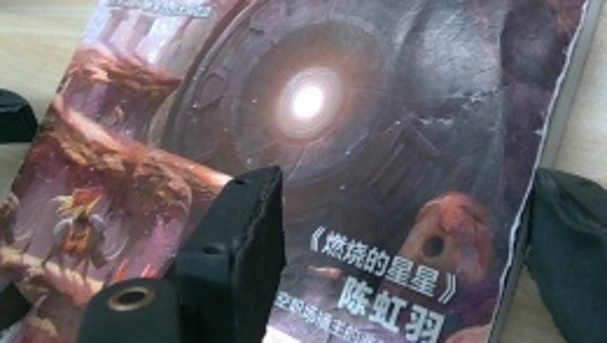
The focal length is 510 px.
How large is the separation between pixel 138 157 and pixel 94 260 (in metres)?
0.035

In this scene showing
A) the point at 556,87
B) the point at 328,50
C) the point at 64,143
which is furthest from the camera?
the point at 64,143

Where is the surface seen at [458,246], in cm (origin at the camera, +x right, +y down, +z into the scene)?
(3.4, 1.6, 10.7)

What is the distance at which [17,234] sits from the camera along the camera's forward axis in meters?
0.195

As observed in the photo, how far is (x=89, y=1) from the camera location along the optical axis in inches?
9.02

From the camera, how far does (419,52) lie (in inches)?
4.99

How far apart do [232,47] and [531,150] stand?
0.324 ft

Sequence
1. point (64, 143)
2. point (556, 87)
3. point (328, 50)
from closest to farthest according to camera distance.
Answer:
point (556, 87), point (328, 50), point (64, 143)

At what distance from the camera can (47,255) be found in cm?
18.2

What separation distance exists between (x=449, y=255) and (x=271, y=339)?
1.83 inches

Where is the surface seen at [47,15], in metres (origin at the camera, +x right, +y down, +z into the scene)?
(-0.115, -0.071, 0.243)

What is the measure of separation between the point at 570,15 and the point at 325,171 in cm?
6.9

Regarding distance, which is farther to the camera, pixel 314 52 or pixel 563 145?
pixel 314 52

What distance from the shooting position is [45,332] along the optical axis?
6.58 inches

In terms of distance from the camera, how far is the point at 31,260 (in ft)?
0.610

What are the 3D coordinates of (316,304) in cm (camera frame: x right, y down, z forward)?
(0.3, 3.2, 12.2)

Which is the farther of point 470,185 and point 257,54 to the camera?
point 257,54

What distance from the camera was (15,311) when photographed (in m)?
0.172

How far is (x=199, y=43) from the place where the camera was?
173mm

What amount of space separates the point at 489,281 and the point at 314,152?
5.6 cm

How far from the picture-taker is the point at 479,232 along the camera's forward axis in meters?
0.104

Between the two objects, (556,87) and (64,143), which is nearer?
(556,87)

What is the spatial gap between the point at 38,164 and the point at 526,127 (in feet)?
0.572
